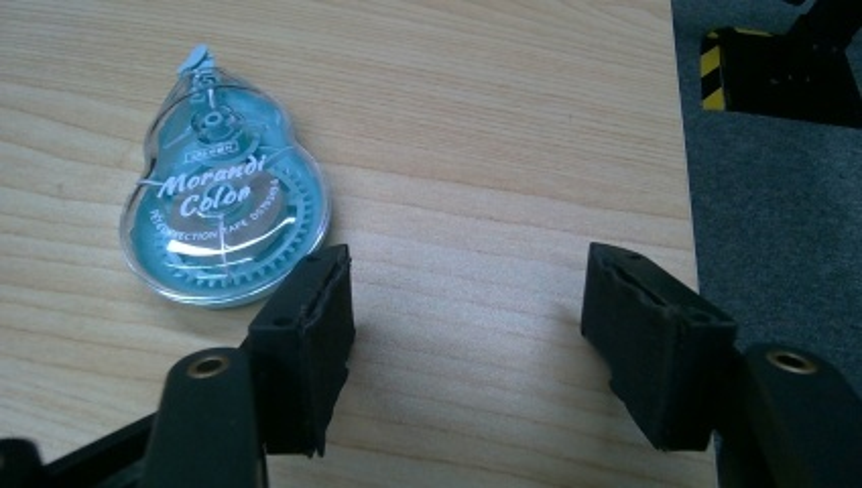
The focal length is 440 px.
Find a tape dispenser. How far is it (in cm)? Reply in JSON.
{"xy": [224, 200], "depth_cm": 10.9}
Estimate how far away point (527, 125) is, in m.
0.145
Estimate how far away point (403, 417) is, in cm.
9.9
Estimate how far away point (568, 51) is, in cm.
16.5
